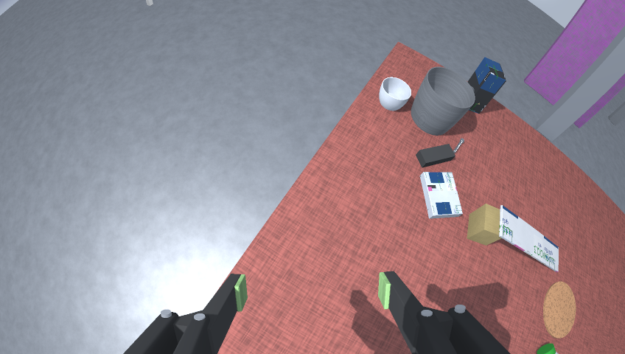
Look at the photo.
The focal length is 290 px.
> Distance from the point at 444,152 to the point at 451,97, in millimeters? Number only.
111
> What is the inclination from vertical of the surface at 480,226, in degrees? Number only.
1
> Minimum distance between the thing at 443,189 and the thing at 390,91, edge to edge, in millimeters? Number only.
119
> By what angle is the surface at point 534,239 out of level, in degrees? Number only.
14
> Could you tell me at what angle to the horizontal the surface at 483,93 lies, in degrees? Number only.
90
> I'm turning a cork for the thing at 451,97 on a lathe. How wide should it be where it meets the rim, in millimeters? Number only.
85
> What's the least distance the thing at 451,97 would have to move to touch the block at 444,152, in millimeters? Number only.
24
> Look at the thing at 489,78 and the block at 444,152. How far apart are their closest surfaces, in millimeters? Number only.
124
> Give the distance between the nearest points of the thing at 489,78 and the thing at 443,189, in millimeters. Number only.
173
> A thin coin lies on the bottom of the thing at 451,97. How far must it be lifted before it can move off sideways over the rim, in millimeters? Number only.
80
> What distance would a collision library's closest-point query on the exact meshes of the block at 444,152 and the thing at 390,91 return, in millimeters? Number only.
83
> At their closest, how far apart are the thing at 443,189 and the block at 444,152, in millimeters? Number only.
14
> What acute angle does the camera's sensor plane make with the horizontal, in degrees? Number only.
28
